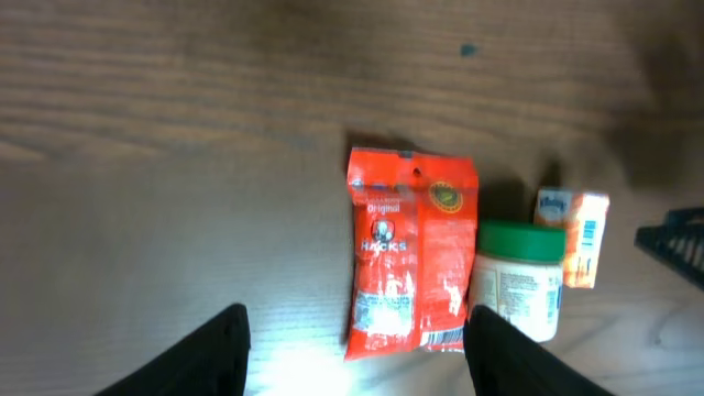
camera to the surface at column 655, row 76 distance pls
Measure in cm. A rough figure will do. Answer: About 35cm.
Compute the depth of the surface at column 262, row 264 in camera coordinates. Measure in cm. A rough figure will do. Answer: About 27cm.
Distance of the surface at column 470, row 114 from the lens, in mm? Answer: About 304mm.
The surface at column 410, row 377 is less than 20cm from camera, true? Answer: No.
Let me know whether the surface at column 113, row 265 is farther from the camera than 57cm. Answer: No.
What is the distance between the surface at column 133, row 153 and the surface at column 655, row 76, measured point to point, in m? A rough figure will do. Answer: About 0.47m.
